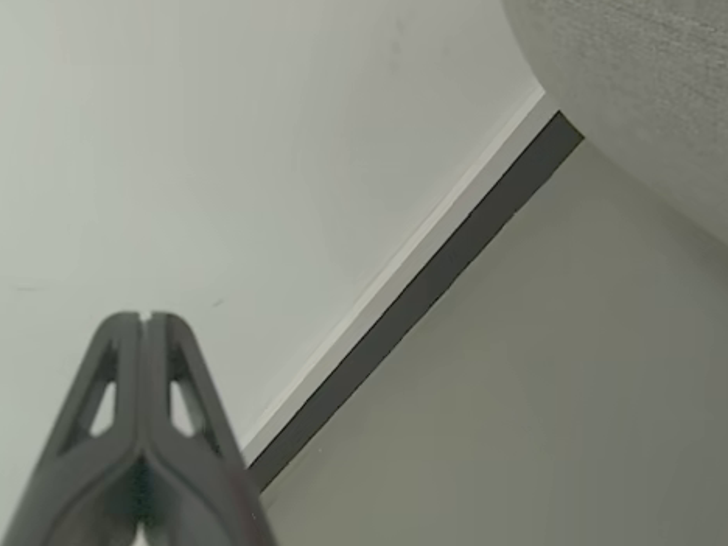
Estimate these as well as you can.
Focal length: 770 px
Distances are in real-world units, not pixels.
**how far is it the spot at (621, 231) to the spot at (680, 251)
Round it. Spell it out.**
six centimetres

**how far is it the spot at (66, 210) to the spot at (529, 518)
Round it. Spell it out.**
forty-six centimetres

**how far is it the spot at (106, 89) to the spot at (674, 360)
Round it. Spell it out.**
forty-eight centimetres

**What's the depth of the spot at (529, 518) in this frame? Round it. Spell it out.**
sixty-five centimetres

